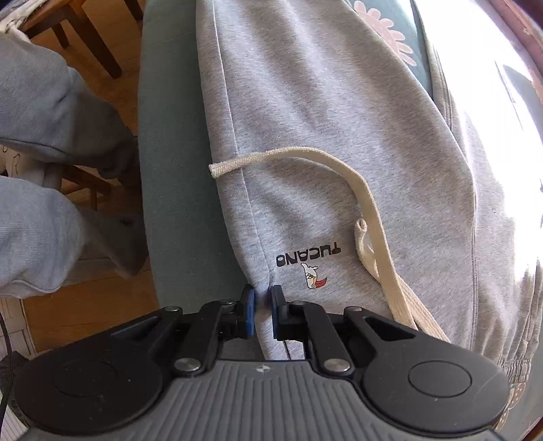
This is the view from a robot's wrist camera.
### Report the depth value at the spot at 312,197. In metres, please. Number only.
0.136

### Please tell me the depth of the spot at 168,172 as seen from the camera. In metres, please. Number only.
0.156

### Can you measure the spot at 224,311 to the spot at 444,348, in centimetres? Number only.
7.8

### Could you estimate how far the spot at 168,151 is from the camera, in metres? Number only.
0.157

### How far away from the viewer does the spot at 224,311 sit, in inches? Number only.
3.7

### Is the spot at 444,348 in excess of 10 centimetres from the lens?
no

